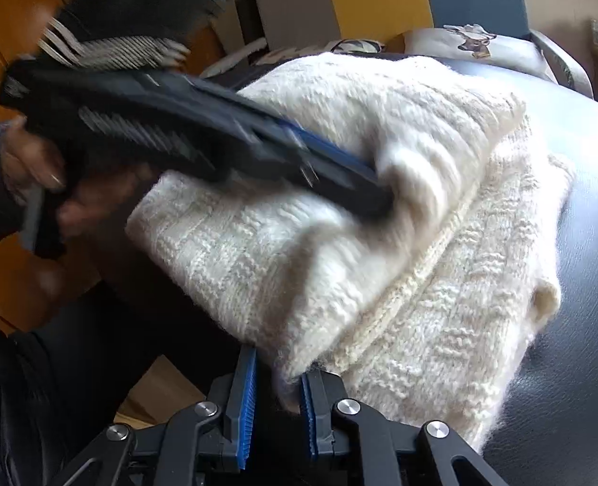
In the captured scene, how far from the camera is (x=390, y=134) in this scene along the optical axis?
13.8 centimetres

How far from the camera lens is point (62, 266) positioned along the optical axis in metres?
0.999

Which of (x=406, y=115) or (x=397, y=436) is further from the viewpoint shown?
(x=406, y=115)

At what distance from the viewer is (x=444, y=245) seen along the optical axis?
0.417ft

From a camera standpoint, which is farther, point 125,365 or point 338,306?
point 125,365

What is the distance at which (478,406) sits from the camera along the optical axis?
77 mm

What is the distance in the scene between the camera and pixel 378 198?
11.4 centimetres

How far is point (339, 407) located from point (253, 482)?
0.413 feet

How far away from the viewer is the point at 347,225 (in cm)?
11.8

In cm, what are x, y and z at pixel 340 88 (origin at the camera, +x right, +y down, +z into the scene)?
(2.8, -9.9, 16.8)

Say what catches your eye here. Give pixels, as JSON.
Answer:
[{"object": "cream cable-knit sweater", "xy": [374, 245]}]

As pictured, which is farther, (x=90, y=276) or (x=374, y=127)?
(x=90, y=276)

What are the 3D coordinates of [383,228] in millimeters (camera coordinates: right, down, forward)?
(34, -6, 116)

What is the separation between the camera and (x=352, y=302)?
103 mm

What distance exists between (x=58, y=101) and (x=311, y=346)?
0.121 m

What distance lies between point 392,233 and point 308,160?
0.145 feet

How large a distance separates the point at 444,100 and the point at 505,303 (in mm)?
113

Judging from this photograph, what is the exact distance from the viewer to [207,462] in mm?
55
